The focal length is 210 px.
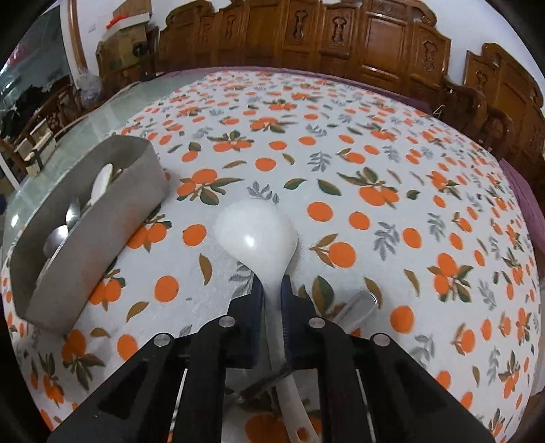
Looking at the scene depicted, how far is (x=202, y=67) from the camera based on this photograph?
3.655ft

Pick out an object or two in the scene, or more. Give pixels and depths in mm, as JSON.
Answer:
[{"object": "large white ladle", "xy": [258, 232], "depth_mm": 130}, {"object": "orange-print tablecloth", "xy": [374, 163], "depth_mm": 211}]

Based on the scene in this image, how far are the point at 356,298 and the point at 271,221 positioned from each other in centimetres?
7.7

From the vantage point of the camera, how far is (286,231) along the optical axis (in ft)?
0.441

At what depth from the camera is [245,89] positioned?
14.54 inches

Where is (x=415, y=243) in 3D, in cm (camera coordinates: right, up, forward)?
(12.4, -1.2, 15.0)

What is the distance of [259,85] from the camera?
15.07 inches

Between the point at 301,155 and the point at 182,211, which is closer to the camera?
the point at 182,211

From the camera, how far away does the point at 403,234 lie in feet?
0.511

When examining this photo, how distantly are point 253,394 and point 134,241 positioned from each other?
154mm

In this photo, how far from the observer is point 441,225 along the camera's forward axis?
0.160 m

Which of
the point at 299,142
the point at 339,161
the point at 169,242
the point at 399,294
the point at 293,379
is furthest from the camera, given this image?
the point at 299,142

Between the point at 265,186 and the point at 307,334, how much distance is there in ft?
0.463

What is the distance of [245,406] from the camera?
0.090m

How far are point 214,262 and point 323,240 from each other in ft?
0.271

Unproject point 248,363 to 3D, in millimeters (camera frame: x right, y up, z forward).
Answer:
(-8, -48, 65)

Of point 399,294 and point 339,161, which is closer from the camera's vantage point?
point 399,294

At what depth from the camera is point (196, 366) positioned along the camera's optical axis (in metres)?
0.054
